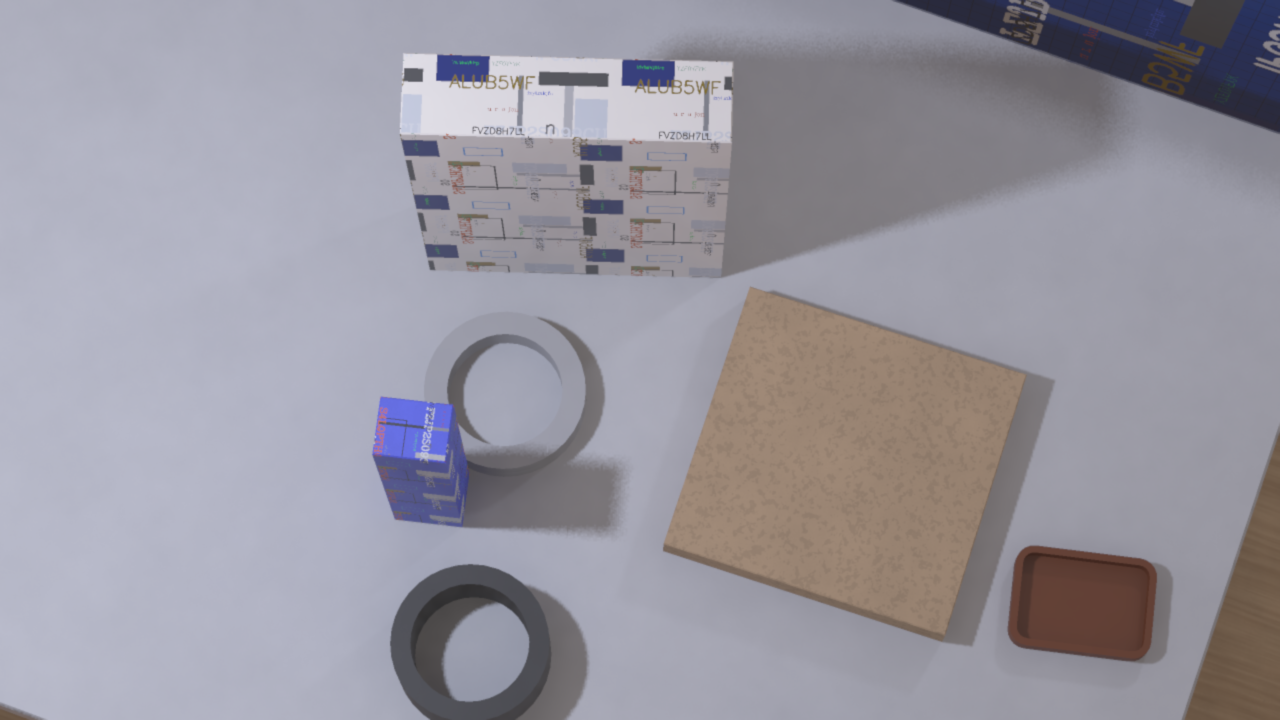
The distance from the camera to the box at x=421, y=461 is 2.05 m.
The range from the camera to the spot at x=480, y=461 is 2.22 m.
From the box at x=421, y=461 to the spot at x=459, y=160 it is 0.18 m.
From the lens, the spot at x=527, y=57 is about 2.01 m away.
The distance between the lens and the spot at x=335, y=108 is 2.31 m.
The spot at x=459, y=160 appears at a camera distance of 2.04 m.
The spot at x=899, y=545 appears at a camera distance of 2.21 m.
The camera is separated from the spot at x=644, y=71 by 2.01 m.
